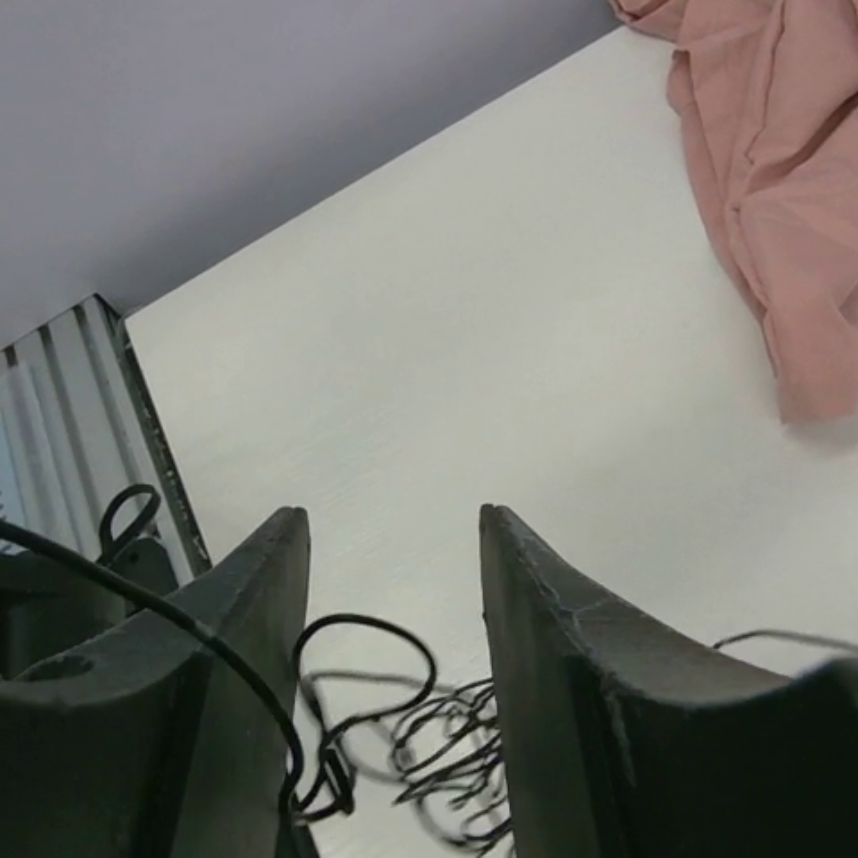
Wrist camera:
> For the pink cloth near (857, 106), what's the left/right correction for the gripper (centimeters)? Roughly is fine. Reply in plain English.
The left/right gap between the gripper fingers and the pink cloth near (857, 106) measures 25 centimeters right.
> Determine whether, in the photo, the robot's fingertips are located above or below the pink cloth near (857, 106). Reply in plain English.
The robot's fingertips appear below the pink cloth near (857, 106) in the photo.
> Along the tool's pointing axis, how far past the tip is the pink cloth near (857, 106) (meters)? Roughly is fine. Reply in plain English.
In the gripper's forward direction, the gap from the tips to the pink cloth near (857, 106) measures 0.32 meters.
